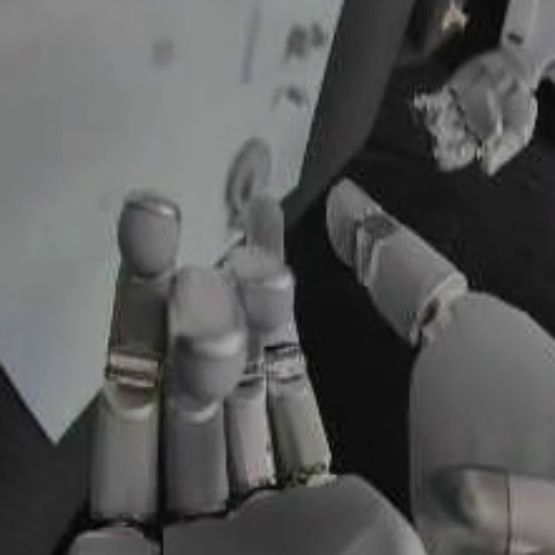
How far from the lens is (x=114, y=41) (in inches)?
5.57

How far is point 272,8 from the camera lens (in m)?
0.231

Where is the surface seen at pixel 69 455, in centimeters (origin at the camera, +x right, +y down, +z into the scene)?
(-18.2, 11.8, 24.7)

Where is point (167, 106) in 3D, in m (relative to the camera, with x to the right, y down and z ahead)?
(-0.070, -0.084, 0.196)

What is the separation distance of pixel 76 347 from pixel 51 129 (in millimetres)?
119

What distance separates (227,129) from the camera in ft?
0.869

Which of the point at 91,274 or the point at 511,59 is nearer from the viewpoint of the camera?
the point at 91,274

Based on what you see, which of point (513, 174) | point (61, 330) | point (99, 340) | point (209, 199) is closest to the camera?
point (61, 330)

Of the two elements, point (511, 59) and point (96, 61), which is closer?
point (96, 61)

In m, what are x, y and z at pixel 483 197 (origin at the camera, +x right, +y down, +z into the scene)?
(1.068, -0.349, 1.528)

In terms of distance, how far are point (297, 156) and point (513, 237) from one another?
148.8 cm

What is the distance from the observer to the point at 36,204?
0.143 metres

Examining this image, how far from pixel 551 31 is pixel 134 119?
455 millimetres

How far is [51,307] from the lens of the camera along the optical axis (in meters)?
0.175

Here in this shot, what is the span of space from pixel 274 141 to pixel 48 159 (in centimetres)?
24.8

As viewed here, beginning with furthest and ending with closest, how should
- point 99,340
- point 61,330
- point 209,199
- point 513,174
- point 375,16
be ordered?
point 513,174
point 375,16
point 209,199
point 99,340
point 61,330

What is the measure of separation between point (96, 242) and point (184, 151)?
80 mm

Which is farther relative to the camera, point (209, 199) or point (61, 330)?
point (209, 199)

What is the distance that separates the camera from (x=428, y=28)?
118.8 centimetres

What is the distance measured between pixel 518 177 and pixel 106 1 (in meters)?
2.325

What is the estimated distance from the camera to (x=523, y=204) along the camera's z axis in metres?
1.585

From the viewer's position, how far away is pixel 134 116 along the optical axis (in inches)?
6.95

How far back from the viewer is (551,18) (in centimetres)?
27.5
